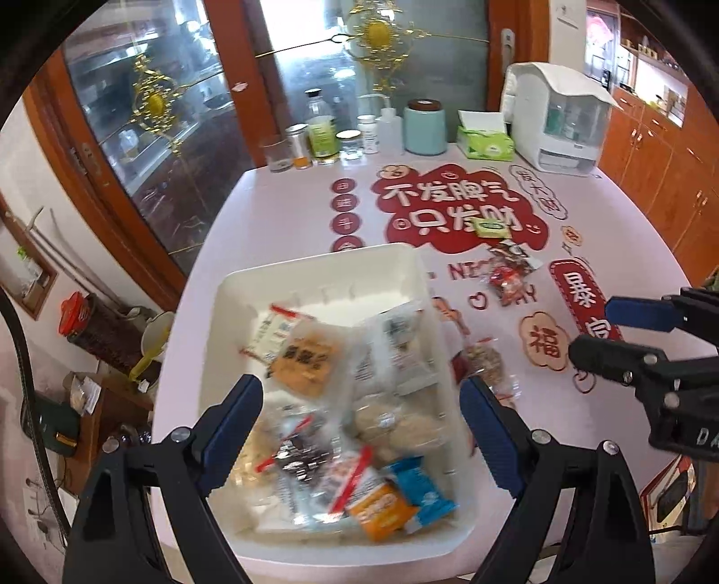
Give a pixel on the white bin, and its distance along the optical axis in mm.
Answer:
(313,274), 326 mm

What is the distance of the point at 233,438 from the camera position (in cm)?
7.9

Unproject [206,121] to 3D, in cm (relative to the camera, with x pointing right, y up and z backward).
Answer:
(-44.1, 53.5, -58.3)

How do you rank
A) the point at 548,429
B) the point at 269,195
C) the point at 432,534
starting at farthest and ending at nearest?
1. the point at 269,195
2. the point at 548,429
3. the point at 432,534

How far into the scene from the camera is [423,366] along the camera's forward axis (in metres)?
0.26

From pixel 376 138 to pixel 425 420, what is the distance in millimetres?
617

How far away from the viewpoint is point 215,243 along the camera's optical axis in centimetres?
49.5

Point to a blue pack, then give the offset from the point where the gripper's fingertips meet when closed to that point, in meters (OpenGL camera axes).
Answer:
(422,490), offset (0.057, -0.129, -0.068)

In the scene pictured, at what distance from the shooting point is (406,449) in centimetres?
21.4

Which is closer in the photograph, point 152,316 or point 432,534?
point 432,534

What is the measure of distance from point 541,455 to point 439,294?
0.31m

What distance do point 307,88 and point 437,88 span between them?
13.05 inches

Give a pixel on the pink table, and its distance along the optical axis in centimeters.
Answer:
(279,197), 55.0 centimeters

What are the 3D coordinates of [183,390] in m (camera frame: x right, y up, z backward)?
(-0.246, -0.121, -0.321)

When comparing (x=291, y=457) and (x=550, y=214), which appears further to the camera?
(x=550, y=214)

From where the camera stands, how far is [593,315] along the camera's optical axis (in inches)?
11.93

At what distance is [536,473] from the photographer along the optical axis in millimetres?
53

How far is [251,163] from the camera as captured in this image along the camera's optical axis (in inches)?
27.78

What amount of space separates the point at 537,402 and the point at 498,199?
1.281 feet

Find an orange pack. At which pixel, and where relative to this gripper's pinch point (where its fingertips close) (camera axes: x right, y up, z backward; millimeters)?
(382, 515), offset (21, -142, -52)

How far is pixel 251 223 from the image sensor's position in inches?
20.07
